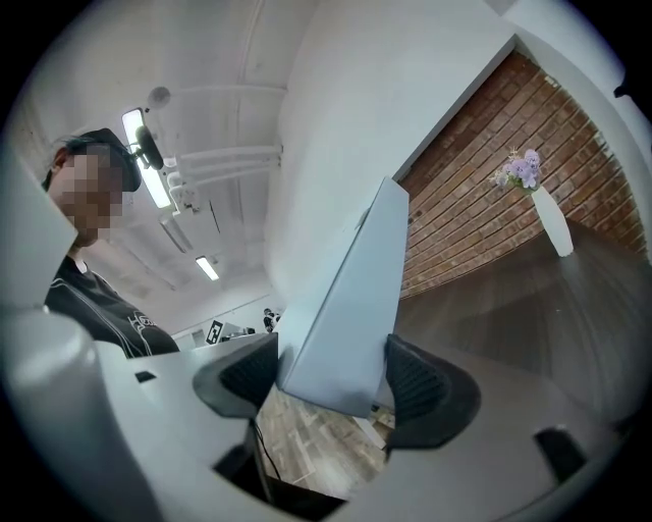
Distance between point (412,326) and point (234,308) please
Measure in meters.
Approximately 4.33 meters
What's the distance to point (304,128) from the camera position (meters)?
Approximately 1.18 meters
Point (276,286) or point (234,193), farther from camera?
Point (276,286)
How far from the camera would you say point (238,206) is (meters)?
Approximately 2.33 meters
If I'm looking through this camera, how far away is point (447,341) (meters)?
Approximately 0.37 meters
Is it point (234,308) or point (412,326) that's closer to the camera?
Point (412,326)
How far from point (276,286) is point (447,341) (meters)?
Approximately 3.88 meters
